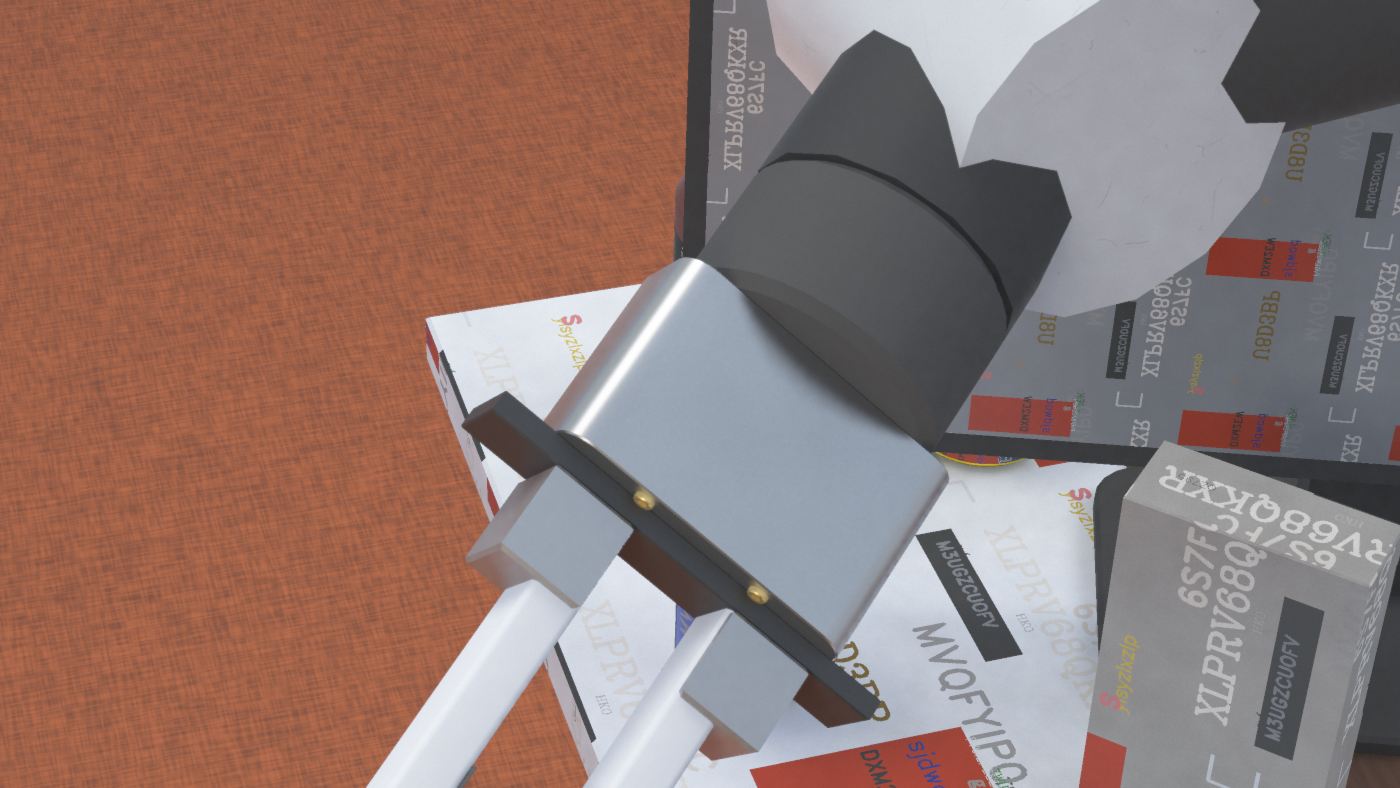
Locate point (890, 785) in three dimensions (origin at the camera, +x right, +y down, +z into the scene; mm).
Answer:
(77, 159, 1177)

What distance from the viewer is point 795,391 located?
661 millimetres

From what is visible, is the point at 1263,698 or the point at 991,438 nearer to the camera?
the point at 1263,698

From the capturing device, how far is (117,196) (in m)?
3.112

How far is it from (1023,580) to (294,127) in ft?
6.803

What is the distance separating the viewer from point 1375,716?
1200mm

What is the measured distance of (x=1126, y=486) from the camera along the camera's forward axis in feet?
4.307

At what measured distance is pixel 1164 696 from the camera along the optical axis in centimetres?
109.8

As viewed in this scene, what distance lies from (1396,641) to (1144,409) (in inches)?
6.14

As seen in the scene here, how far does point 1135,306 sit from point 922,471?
511 mm

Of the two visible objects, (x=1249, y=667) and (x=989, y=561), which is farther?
(x=989, y=561)

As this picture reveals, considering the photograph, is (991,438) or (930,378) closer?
(930,378)

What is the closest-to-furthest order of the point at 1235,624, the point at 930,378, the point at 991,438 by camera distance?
the point at 930,378 → the point at 1235,624 → the point at 991,438

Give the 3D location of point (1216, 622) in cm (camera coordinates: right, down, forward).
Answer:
(19.0, 8.4, 106.5)

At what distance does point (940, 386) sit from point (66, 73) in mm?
2775

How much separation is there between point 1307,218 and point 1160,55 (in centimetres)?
47.3

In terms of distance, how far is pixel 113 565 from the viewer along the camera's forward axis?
8.676ft

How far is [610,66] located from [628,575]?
2126 mm

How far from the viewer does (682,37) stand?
11.167 feet

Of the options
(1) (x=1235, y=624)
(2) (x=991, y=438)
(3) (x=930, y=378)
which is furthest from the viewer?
(2) (x=991, y=438)

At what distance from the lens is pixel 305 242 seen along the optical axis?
3054 mm

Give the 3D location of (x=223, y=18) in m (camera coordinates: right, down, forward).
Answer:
(-0.560, -0.441, 3.409)

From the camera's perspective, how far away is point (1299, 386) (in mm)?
1182
